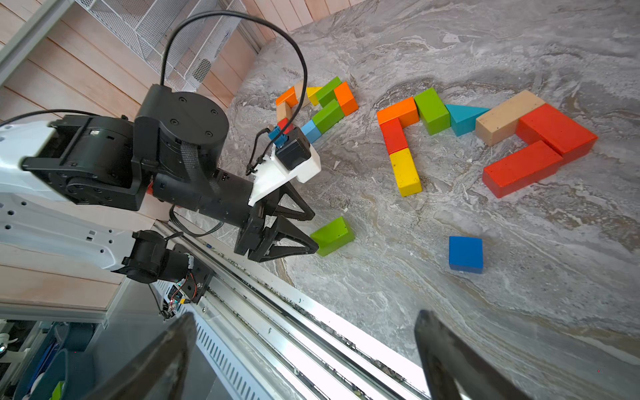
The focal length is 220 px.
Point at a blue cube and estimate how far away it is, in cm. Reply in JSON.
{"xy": [465, 254], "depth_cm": 24.5}
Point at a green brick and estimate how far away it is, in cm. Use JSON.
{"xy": [332, 235], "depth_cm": 34.2}
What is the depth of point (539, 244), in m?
0.237
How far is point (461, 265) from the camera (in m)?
0.245
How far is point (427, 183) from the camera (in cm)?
32.6
